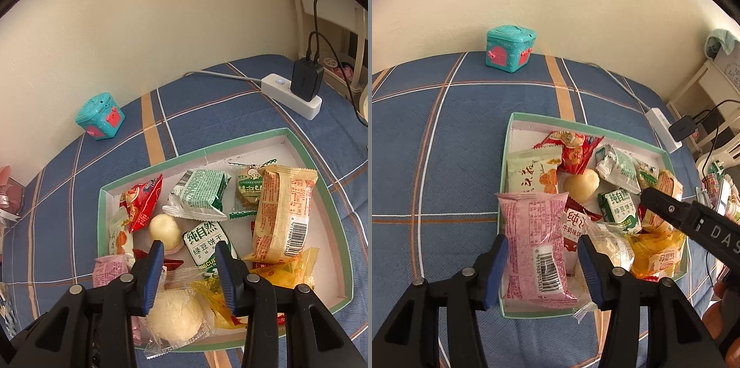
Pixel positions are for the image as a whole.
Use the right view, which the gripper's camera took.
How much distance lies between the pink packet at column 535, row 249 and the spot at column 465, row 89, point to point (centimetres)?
Roughly 27.4 cm.

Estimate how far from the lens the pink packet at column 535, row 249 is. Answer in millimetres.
I'd say 121 mm.

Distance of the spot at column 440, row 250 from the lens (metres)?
Roughly 0.145 m.

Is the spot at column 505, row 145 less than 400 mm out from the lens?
yes

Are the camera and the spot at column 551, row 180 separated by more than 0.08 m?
yes

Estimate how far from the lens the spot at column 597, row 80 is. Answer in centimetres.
Approximately 36.6 cm.

